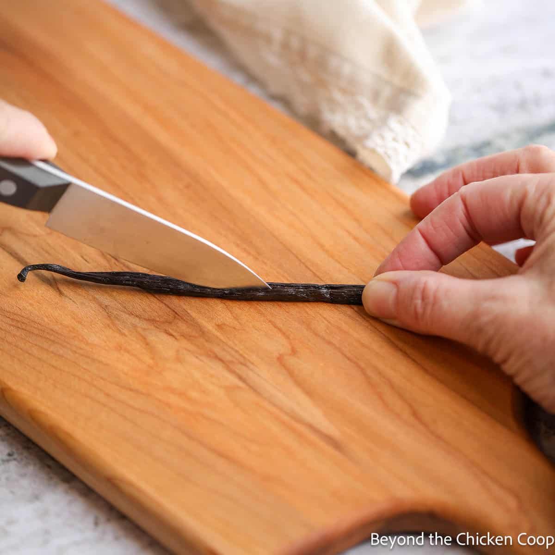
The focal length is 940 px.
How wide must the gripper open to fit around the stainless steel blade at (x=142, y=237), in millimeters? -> about 19 mm
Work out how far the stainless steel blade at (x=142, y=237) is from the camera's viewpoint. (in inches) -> about 13.8 in
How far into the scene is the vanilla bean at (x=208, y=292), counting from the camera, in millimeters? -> about 366 mm
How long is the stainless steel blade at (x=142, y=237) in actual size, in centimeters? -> about 9.9 cm
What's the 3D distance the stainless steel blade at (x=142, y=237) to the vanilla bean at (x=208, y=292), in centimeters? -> about 3.4 cm
